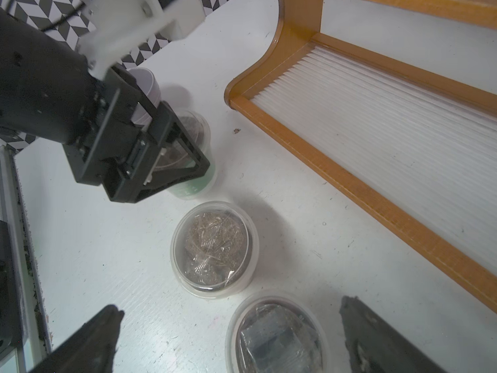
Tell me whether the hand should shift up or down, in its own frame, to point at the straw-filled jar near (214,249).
Down
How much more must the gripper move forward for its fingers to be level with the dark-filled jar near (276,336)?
~0.030 m
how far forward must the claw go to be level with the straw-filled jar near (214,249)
~0.085 m
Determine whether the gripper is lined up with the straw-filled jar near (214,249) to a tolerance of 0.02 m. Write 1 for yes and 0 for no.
0
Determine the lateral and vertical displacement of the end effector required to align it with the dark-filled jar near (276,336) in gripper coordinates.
Right 0.039 m, then down 0.067 m
